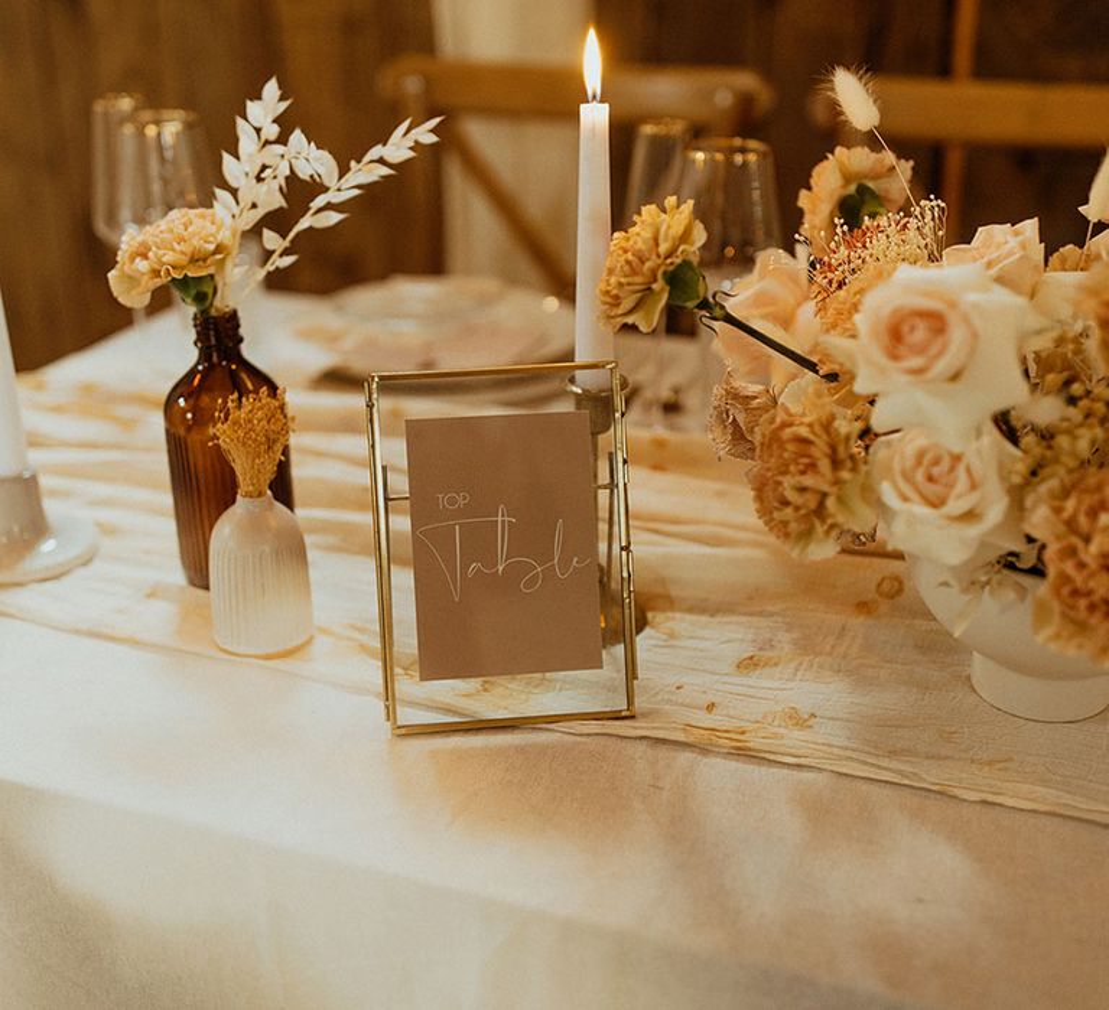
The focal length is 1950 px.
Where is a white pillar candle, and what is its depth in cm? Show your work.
Location: (594, 221)
Opposite edges: (591, 28), (591, 388)
Apparent span = 388 − 28 = 360 px
Actual span ≈ 20.7 cm
Depth = focal length × actual span ÷ apparent span = 1950 × 20.7 ÷ 360 = 112.1 cm
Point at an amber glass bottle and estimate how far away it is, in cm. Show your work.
Location: (197, 443)
Opposite edges: (197, 585), (223, 313)
Apparent span = √((223 − 197)² + (585 − 313)²) = 273 px
Actual span ≈ 17.1 cm
Depth = focal length × actual span ÷ apparent span = 1950 × 17.1 ÷ 273 = 122.1 cm
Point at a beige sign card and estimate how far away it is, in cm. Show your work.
Location: (504, 544)
Opposite edges: (496, 417), (510, 671)
Apparent span = √((510 − 496)² + (671 − 417)²) = 254 px
Actual span ≈ 14.3 cm
Depth = focal length × actual span ÷ apparent span = 1950 × 14.3 ÷ 254 = 109.8 cm
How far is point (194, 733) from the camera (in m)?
1.10
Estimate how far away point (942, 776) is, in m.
1.05
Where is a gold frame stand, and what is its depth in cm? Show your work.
Location: (617, 528)
Opposite edges: (510, 725), (527, 367)
Apparent span = √((527 − 510)² + (725 − 367)²) = 358 px
Actual span ≈ 20.6 cm
Depth = focal length × actual span ÷ apparent span = 1950 × 20.6 ÷ 358 = 112.2 cm
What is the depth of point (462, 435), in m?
1.09
